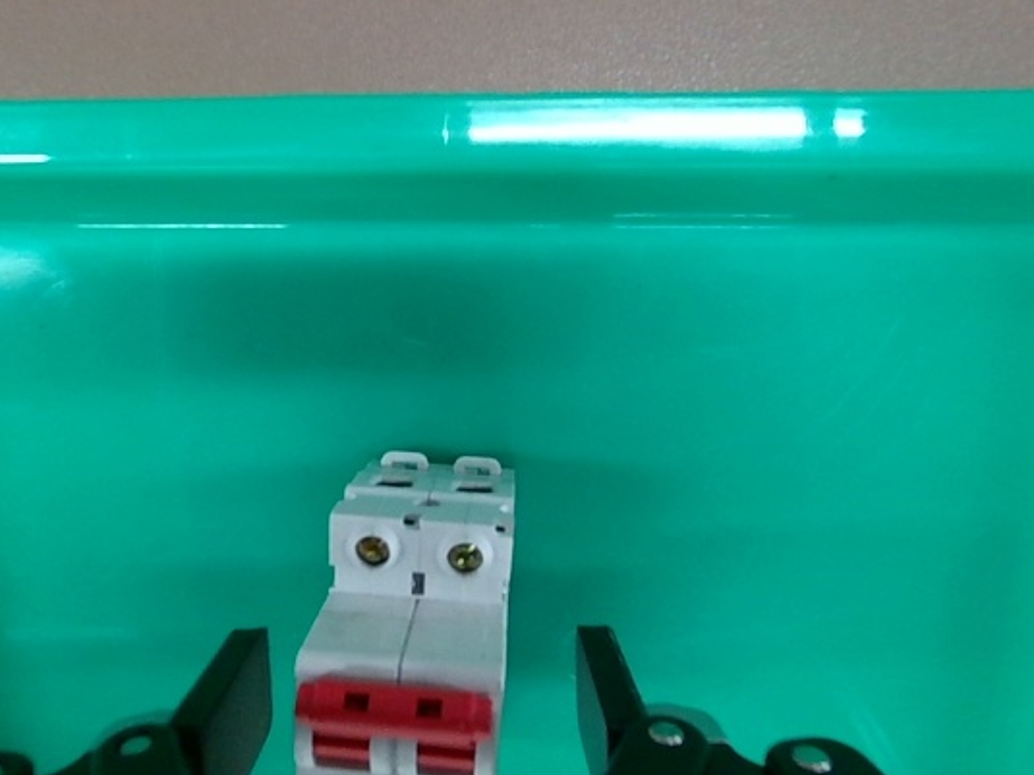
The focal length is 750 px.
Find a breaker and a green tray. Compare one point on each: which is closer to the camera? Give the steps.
Breaker: pixel (399, 671), depth: about 12.6 cm
Green tray: pixel (764, 335), depth: about 17.2 cm
Compare the depths: 12.6 < 17.2
Closer: breaker
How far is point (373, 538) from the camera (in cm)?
14.6
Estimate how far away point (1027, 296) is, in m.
0.165
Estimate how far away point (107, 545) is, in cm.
19.6
